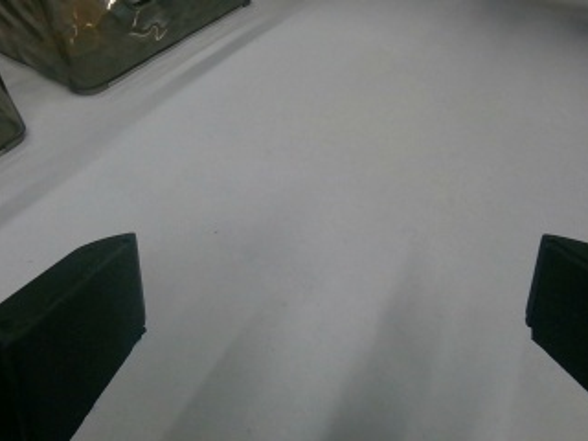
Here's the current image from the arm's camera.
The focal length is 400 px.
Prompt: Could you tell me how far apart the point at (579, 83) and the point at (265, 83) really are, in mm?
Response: 212 mm

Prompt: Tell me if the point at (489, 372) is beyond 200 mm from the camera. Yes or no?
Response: No

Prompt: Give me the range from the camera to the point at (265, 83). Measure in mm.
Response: 224 mm

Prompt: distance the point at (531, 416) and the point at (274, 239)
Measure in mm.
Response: 107 mm

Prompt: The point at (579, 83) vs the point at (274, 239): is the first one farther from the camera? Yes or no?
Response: Yes

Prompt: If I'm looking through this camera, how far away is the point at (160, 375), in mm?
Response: 123 mm

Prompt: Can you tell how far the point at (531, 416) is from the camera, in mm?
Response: 128 mm

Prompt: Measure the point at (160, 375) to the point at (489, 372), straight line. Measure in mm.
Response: 109 mm

